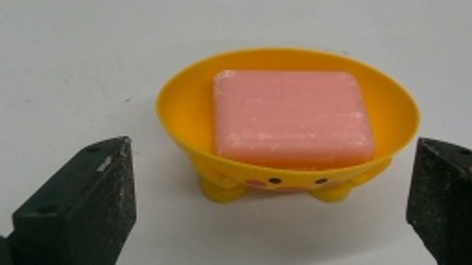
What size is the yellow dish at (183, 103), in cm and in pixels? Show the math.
Physical size ≈ 12.3 cm
Edges: (165, 125), (417, 125)
Apparent size = 417 - 165 = 252 px
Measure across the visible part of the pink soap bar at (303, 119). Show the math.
Physical size ≈ 7.2 cm
Edges: (216, 119), (367, 119)
Apparent size = 367 - 216 = 151 px
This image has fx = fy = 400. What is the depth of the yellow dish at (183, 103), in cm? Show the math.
Depth = focal length × physical size / apparent size = 400 × 12.3 / 252 = 19.5 cm
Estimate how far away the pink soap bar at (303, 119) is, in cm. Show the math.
Depth = focal length × physical size / apparent size = 400 × 7.2 / 151 = 19.1 cm
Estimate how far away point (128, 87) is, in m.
0.262
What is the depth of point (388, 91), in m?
0.210
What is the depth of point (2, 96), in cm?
25.0
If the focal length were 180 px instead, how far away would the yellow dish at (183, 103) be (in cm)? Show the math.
Depth = focal length × physical size / apparent size = 180 × 12.3 / 252 = 8.8 cm
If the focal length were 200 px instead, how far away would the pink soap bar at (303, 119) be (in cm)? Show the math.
Depth = focal length × physical size / apparent size = 200 × 7.2 / 151 = 9.5 cm
